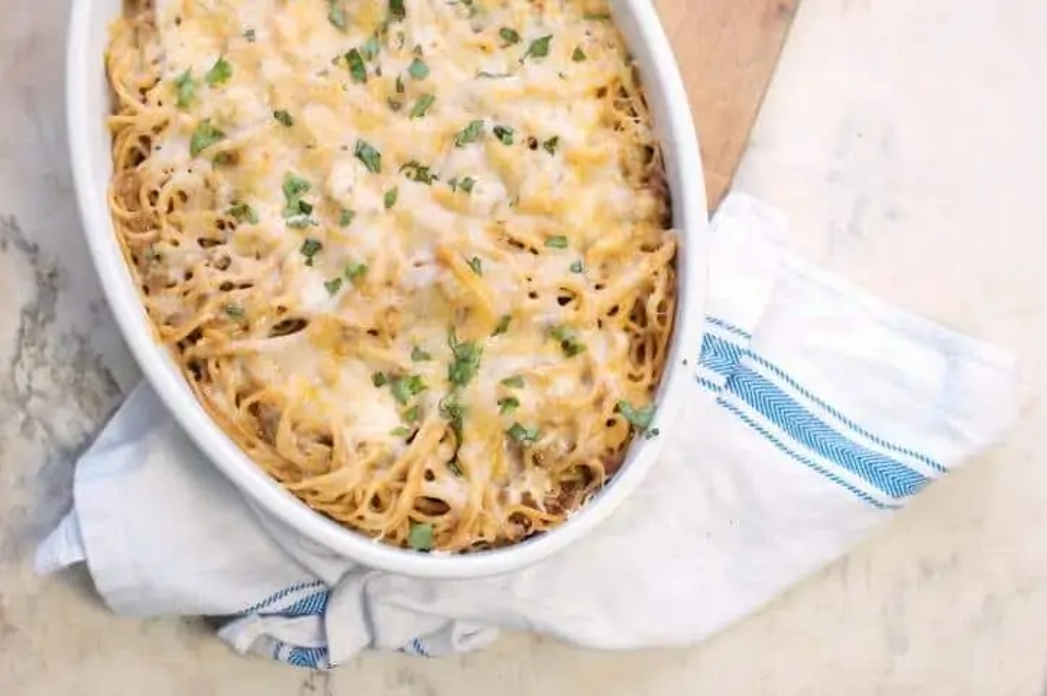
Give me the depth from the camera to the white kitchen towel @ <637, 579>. Close to 88.5 centimeters.
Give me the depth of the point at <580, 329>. Close to 80.1 centimeters.
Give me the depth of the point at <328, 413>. Close to 78.9 centimeters.
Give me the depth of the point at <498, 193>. Close to 80.9 centimeters.
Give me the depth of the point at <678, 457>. Close to 88.7 centimeters.
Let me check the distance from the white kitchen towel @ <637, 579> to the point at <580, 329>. That's roughly 13.3 centimeters.
